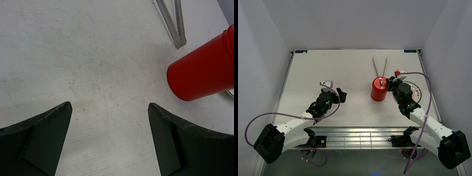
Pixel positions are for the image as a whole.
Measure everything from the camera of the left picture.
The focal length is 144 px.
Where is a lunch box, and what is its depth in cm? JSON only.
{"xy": [203, 69], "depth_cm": 26.8}
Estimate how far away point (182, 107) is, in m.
0.339
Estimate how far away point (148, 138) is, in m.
0.280
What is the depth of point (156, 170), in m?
0.265
